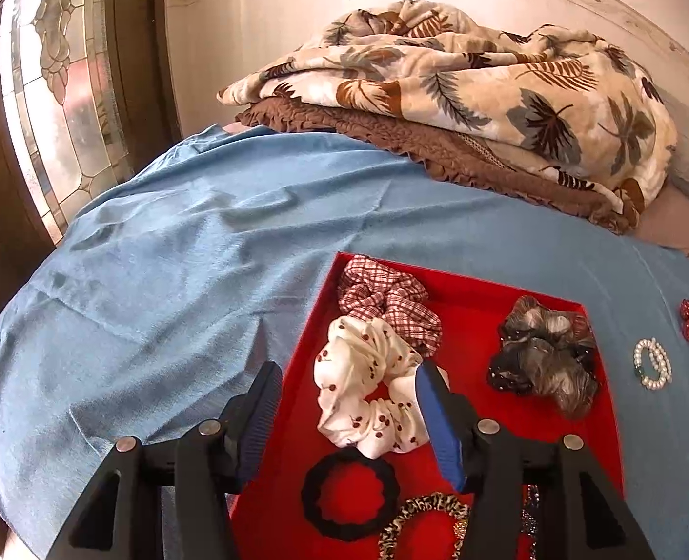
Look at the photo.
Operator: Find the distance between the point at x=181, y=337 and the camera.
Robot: 22.1 centimeters
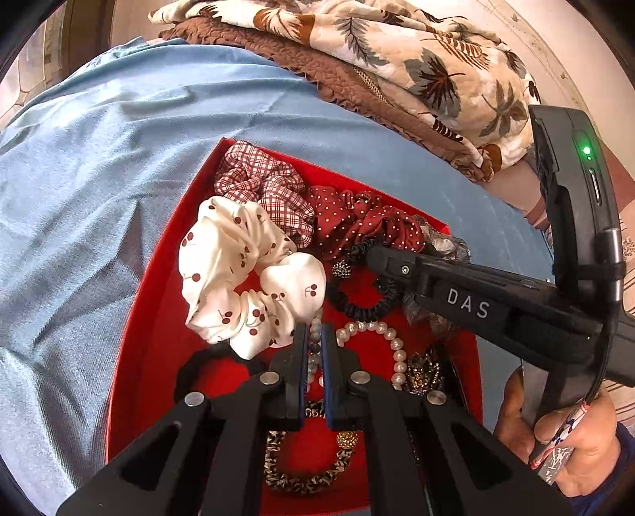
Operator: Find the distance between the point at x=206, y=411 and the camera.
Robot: 6.2 centimeters
